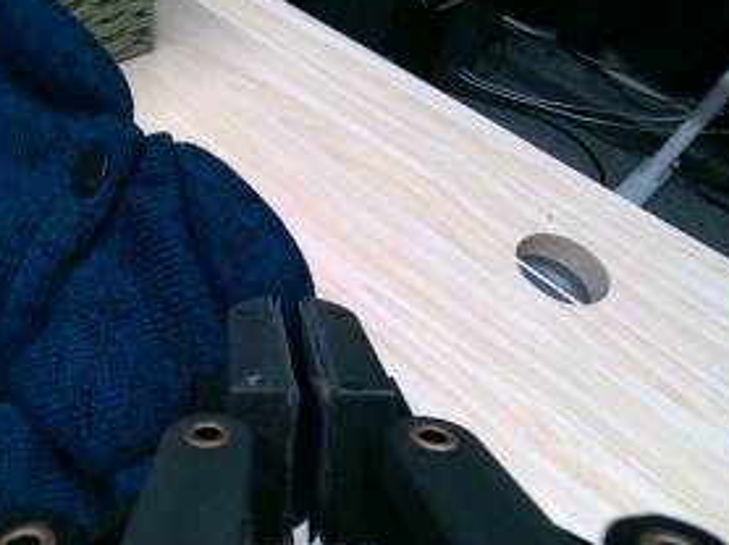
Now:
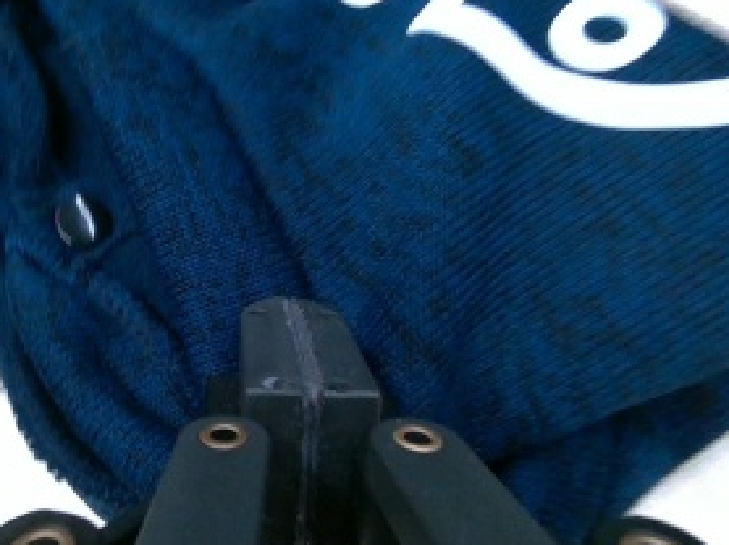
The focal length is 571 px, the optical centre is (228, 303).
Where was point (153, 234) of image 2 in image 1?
moved
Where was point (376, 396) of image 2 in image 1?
on the gripper
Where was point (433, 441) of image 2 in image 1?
on the gripper
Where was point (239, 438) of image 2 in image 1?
on the gripper
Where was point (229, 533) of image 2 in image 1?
on the gripper
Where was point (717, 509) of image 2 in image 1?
out of view
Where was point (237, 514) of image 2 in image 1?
on the gripper
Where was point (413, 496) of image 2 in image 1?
on the gripper
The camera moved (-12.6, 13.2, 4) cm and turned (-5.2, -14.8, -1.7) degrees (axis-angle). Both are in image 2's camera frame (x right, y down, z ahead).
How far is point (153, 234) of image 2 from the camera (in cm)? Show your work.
Same point in image 1: it moved, so can't triangulate
Depth by eye ≈ 13.5 cm
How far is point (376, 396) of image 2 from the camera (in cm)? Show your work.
Same point in image 1: it moves with the camera, so can't triangulate
Depth by eye ≈ 7.8 cm
